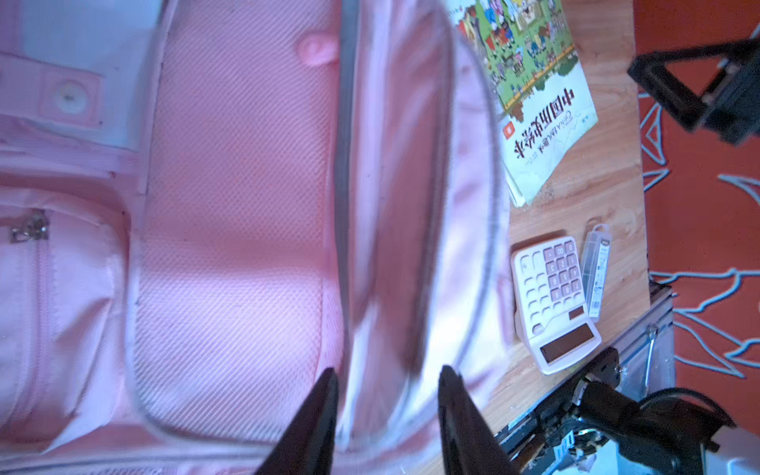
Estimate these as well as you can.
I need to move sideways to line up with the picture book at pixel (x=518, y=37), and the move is 16 cm to the right.
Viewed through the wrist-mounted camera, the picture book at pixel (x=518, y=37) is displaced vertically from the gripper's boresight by 14 cm up.
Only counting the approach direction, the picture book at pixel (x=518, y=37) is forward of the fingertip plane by 32 cm.
